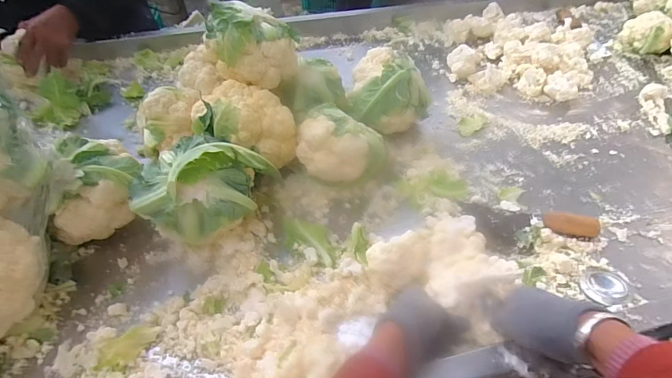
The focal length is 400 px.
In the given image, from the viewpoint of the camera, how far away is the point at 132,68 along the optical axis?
1.016 metres

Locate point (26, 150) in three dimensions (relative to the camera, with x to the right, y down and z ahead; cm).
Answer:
(-40.8, -5.1, 52.6)

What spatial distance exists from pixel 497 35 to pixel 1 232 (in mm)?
1148

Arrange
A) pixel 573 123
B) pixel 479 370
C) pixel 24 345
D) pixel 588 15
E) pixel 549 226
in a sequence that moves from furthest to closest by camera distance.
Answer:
pixel 588 15, pixel 573 123, pixel 549 226, pixel 24 345, pixel 479 370

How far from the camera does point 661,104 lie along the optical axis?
2.929ft

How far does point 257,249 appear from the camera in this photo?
635 mm

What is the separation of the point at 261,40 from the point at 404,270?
428mm

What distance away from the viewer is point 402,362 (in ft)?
1.242

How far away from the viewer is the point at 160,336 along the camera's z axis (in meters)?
0.528

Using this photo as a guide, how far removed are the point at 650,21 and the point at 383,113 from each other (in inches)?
34.00

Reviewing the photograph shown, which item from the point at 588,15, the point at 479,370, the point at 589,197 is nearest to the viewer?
the point at 479,370

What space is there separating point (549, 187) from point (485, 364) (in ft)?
1.442

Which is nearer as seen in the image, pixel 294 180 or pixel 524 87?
pixel 294 180

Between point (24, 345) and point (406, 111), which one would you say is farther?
point (406, 111)

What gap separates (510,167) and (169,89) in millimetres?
661

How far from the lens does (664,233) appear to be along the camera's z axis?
644 mm

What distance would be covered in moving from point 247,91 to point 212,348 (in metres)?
0.380

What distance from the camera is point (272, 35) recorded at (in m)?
0.670

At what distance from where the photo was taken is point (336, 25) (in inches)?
44.22

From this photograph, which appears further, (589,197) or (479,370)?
(589,197)

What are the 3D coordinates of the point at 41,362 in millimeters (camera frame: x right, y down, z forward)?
(-370, 218, 505)

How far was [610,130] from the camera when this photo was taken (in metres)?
0.855

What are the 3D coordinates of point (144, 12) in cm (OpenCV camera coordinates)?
(-67.9, -62.4, 140.1)
